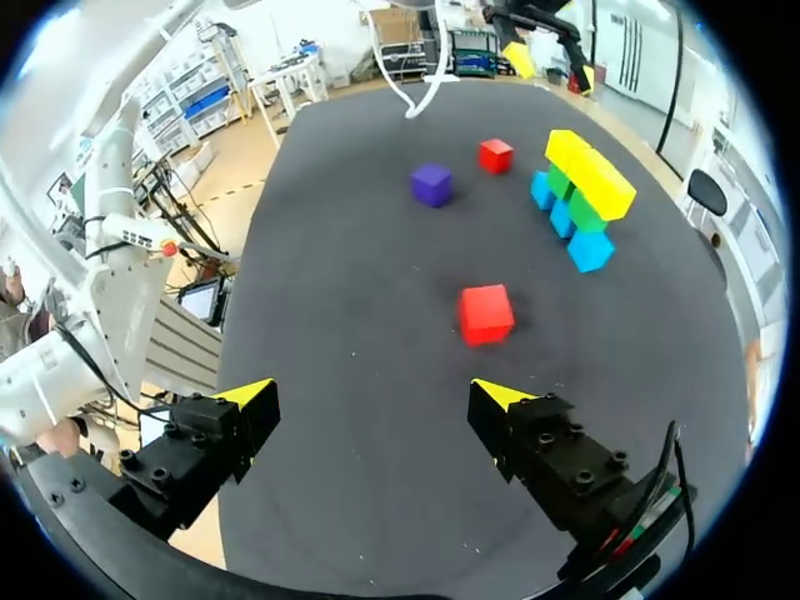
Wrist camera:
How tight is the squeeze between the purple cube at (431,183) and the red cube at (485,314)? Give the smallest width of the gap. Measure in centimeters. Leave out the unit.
11.5
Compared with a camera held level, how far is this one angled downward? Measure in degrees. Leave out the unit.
61
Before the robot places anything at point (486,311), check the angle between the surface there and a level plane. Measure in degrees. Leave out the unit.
0
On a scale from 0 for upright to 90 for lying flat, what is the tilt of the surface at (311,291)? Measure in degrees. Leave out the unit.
90
